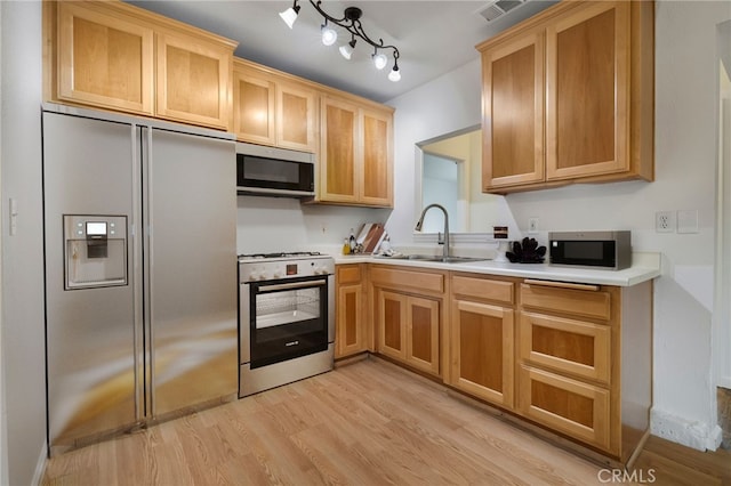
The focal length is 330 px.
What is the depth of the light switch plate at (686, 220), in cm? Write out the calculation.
Edge pixels: (687, 210), (687, 233)
True size ≈ 12.9 cm
Apparent size = 233 - 210 = 23 px
Distance = focal length × true size / apparent size = 330 × 12.9 / 23 = 185.1 cm
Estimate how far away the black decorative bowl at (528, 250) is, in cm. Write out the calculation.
Edge pixels: (505, 252), (546, 251)
True size ≈ 28.2 cm
Apparent size = √((546 - 505)² + (252 - 251)²) = 41 px
Distance = focal length × true size / apparent size = 330 × 28.2 / 41 = 227.0 cm
